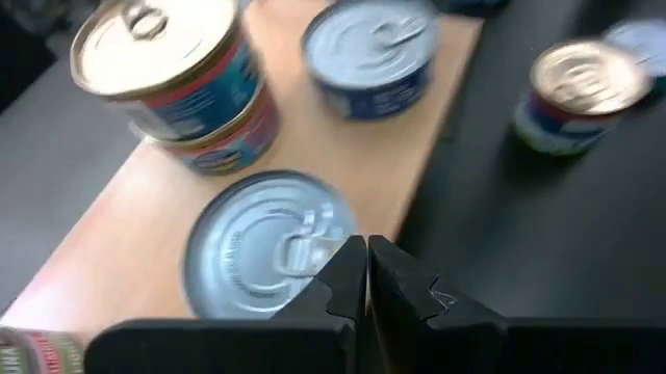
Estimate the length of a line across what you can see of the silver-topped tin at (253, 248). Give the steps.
Real span ≈ 8.2 cm
Endpoints: (193, 309), (320, 182)
Span in pixels = sqrt((320 - 193)^2 + (309 - 182)^2) = 180 px
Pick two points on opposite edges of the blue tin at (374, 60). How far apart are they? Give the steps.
Real span ≈ 7.6 cm
Endpoints: (306, 60), (432, 60)
Span in pixels = 432 - 306 = 126 px
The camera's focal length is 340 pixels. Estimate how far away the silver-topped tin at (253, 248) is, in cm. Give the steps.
Distance = focal length * real span / span in pixels = 340 * 8.2 / 180 = 15.5 cm
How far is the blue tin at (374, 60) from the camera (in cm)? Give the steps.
Distance = focal length * real span / span in pixels = 340 * 7.6 / 126 = 20.5 cm
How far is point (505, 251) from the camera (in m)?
0.309
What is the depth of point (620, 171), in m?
0.324
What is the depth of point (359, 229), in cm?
18.9
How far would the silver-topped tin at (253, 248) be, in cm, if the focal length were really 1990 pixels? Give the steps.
Distance = focal length * real span / span in pixels = 1990 * 8.2 / 180 = 90.7 cm
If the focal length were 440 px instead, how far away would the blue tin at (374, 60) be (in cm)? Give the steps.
Distance = focal length * real span / span in pixels = 440 * 7.6 / 126 = 26.5 cm
